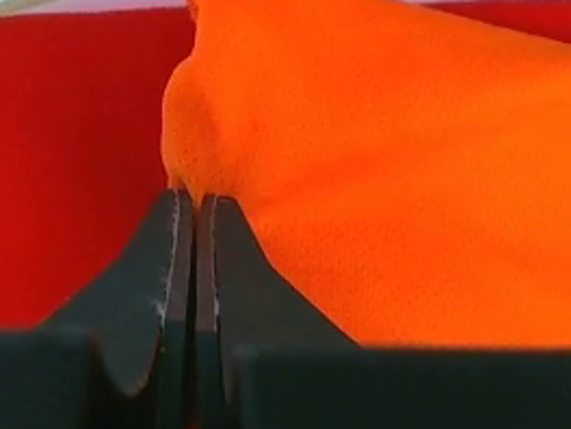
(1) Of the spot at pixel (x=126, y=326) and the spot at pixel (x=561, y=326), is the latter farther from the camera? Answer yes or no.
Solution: Yes.
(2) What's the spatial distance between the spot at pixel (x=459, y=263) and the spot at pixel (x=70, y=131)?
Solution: 0.079 m.
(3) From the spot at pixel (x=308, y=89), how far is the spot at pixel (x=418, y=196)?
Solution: 0.027 m.
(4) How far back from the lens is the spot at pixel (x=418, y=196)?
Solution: 0.154 m.
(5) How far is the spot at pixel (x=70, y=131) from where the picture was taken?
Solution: 0.168 m.
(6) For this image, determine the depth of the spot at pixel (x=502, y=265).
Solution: 0.157 m.
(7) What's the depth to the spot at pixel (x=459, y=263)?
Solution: 0.155 m.
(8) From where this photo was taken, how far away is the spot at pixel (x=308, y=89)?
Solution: 0.149 m.
